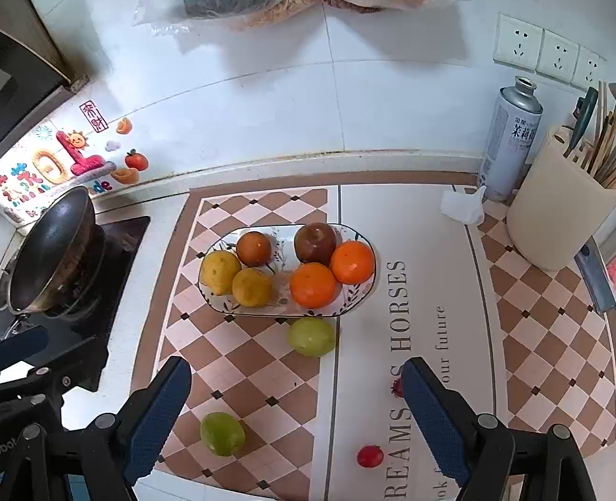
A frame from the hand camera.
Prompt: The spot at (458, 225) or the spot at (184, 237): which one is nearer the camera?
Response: The spot at (458, 225)

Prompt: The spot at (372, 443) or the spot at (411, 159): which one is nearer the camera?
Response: The spot at (372, 443)

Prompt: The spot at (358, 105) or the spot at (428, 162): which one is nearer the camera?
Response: The spot at (358, 105)

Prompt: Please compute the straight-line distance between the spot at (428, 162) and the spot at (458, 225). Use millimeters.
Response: 144 mm

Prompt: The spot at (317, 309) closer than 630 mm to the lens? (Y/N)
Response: Y

